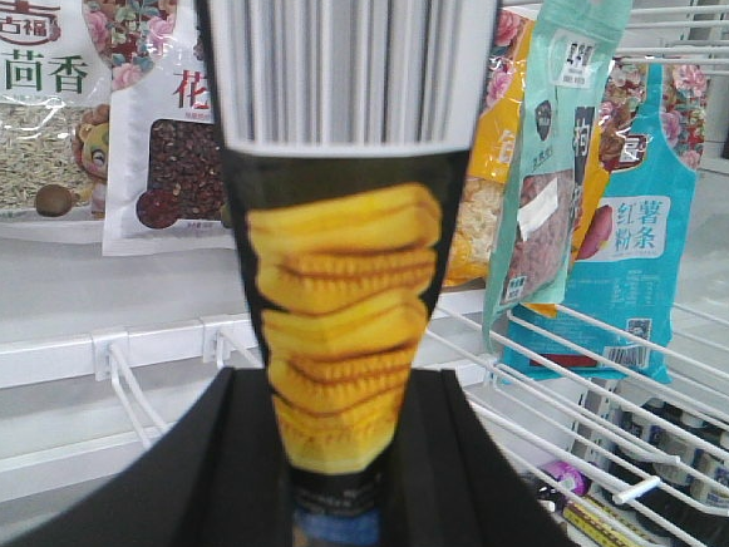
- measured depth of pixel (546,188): 13 inches.
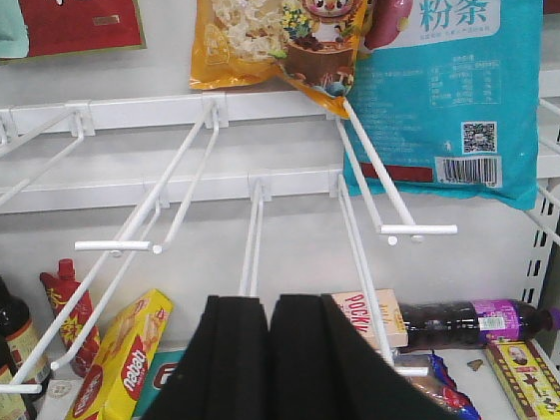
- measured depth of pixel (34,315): 27 inches.
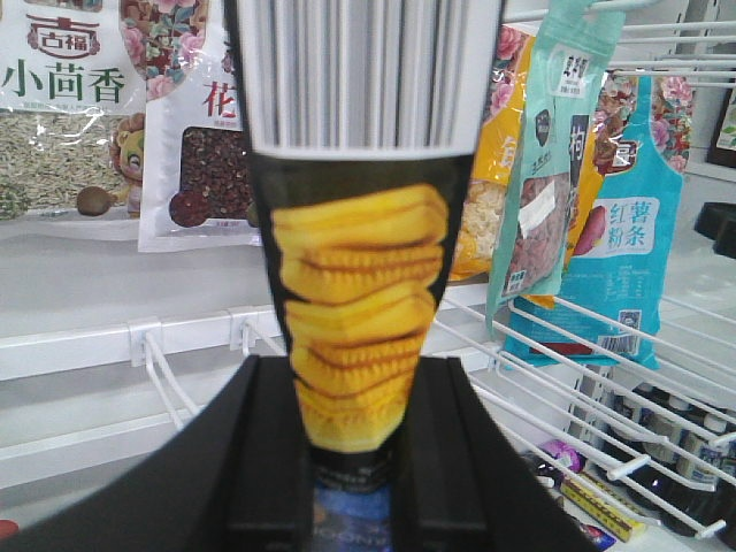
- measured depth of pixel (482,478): 3 inches.
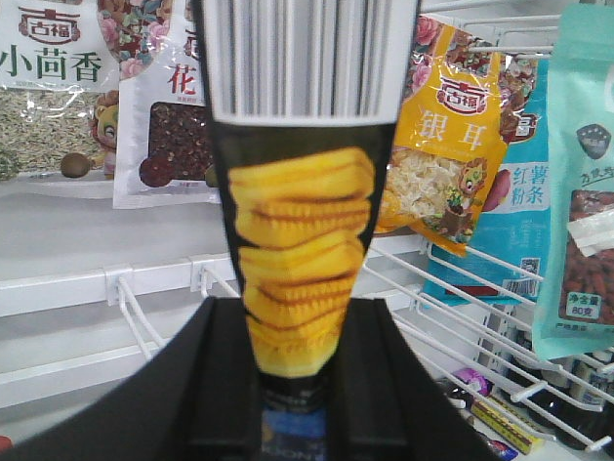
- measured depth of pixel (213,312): 4 inches.
